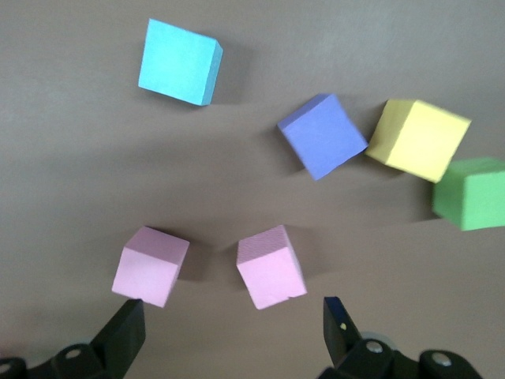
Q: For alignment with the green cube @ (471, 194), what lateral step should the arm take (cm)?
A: 23.1 centimeters to the right or so.
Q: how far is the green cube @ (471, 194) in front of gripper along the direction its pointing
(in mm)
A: That'd be 145 millimeters.
